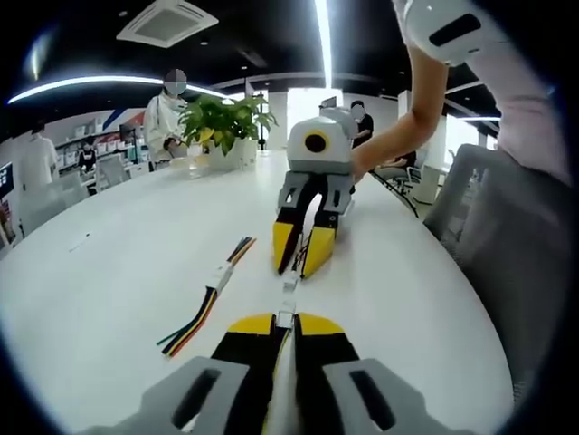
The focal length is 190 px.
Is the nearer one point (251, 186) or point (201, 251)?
point (201, 251)

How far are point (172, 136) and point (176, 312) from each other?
1.399m

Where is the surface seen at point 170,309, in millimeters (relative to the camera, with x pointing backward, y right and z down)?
(-119, -94, 67)

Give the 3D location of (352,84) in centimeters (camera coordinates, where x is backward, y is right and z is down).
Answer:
(-389.4, 171.3, -375.2)

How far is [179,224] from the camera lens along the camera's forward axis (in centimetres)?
26.2

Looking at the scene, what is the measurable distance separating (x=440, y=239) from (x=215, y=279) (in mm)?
313

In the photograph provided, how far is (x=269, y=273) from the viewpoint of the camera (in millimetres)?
170

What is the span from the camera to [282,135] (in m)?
4.866

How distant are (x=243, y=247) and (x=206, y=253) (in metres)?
0.043

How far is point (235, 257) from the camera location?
0.611 feet

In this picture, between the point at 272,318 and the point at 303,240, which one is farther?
the point at 303,240

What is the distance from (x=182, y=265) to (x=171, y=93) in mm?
1605

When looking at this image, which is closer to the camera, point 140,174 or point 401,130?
point 401,130

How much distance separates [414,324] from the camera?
0.106 m

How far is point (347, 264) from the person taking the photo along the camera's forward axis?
0.183 metres

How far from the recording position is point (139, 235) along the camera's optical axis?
0.737ft

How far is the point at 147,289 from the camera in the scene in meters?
0.133
